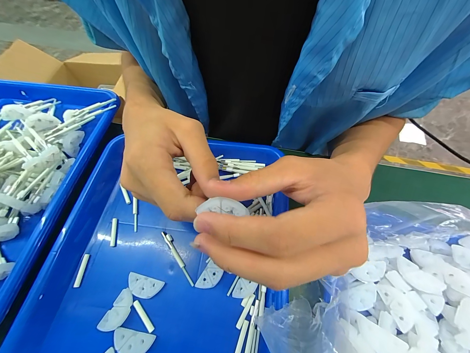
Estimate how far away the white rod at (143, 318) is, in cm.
20.3
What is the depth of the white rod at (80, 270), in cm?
22.4
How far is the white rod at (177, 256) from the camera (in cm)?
22.9
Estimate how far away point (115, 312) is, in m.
0.200
